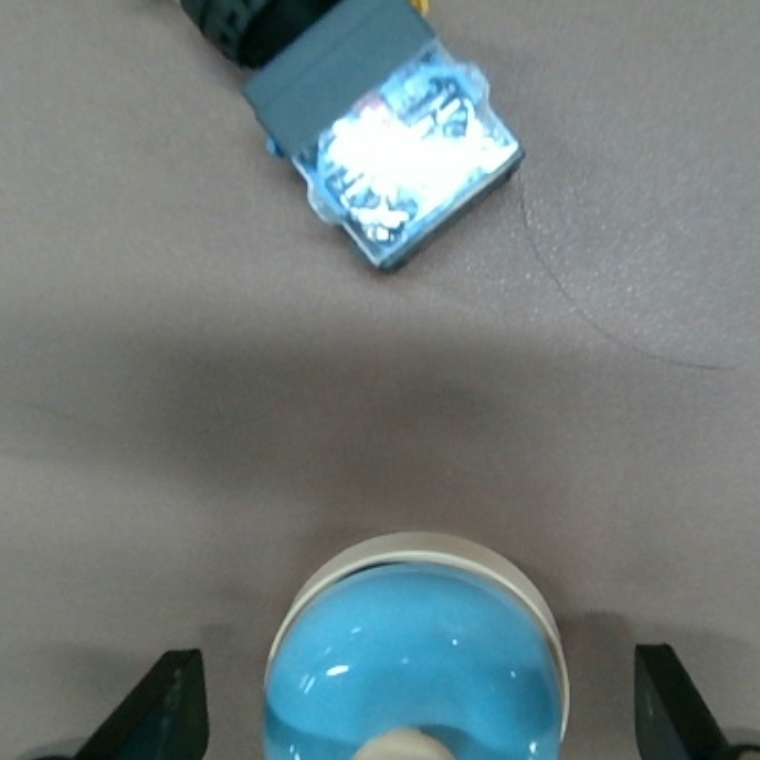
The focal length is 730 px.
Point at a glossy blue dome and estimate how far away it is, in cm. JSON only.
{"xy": [423, 647], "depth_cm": 12.7}
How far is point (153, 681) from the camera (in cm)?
13.3
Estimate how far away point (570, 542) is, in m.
0.159
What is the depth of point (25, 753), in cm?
16.3
